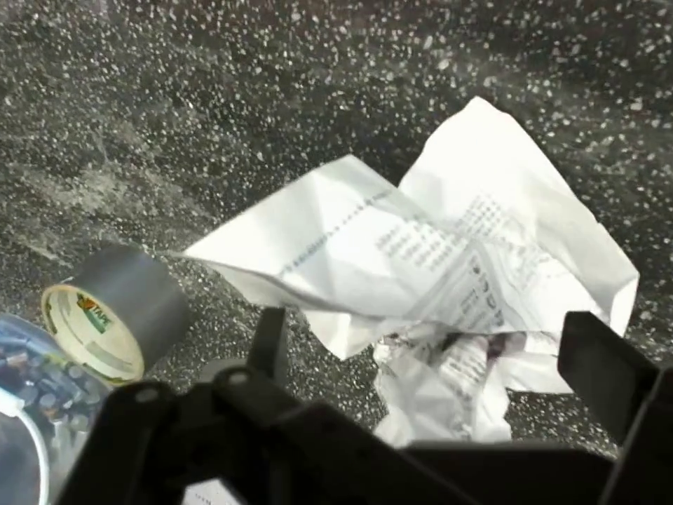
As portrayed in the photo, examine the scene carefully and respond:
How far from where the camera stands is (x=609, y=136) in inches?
7.57

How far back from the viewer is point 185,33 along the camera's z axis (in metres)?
0.234

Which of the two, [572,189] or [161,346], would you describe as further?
[161,346]

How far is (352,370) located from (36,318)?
0.298m

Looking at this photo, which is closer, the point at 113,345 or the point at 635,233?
the point at 635,233

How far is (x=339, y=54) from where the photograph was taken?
0.696 feet

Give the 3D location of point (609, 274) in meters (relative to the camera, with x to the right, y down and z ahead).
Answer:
(0.110, 0.009, 0.210)

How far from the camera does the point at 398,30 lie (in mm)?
199

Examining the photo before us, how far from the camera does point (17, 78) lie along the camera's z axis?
11.59 inches

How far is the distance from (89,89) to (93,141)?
32 millimetres

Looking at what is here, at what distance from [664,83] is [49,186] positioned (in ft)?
1.110

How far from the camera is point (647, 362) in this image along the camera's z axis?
130mm

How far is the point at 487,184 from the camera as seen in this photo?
210mm

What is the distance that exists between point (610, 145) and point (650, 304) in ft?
0.245

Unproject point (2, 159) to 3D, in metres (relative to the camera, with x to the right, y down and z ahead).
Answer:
(-0.224, -0.062, 0.342)

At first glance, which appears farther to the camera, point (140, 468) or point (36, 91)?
point (36, 91)

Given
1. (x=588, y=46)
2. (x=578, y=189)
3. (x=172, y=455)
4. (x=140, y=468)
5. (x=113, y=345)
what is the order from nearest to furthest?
(x=140, y=468)
(x=172, y=455)
(x=588, y=46)
(x=578, y=189)
(x=113, y=345)

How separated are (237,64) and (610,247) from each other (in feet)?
0.584

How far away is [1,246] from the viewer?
402mm

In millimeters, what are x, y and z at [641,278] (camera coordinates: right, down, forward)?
(126, 11, 216)

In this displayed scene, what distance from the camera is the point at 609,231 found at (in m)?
0.210

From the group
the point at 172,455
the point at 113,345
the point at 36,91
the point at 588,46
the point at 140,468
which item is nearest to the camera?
the point at 140,468

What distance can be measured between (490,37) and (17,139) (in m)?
0.291
